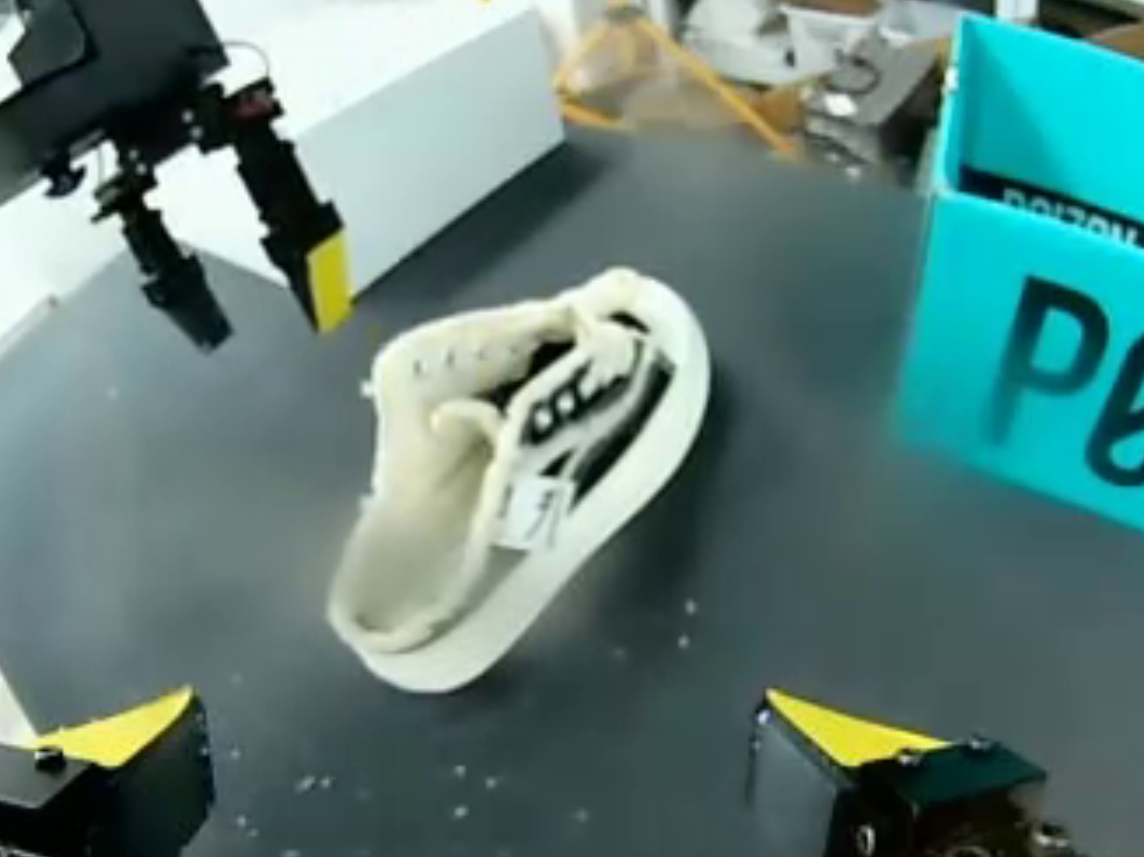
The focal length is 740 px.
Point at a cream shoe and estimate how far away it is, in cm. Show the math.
Location: (512, 477)
Opposite edges: (383, 347), (593, 548)
Apparent size = √((593 − 383)² + (548 − 347)²) = 291 px
Physical size ≈ 13.4 cm
Depth = focal length × physical size / apparent size = 740 × 13.4 / 291 = 34.1 cm
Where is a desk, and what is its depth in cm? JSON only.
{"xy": [659, 823], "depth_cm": 26.6}
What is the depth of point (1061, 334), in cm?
24.7
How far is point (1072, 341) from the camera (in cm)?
24.5
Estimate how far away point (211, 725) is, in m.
0.343
